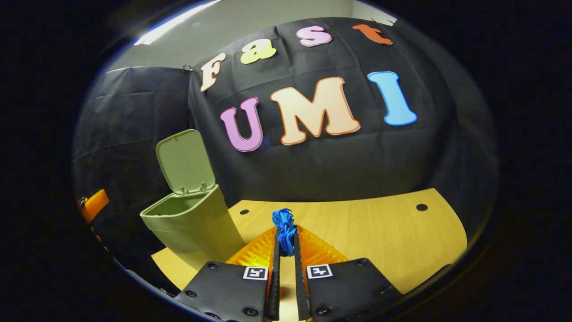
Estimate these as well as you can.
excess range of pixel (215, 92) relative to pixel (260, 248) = 63 cm
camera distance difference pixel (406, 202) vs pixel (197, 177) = 6 cm
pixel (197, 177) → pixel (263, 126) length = 43 cm
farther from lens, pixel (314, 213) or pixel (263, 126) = pixel (263, 126)
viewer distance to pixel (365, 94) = 42 cm
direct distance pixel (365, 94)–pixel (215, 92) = 84 cm
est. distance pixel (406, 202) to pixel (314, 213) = 38 cm
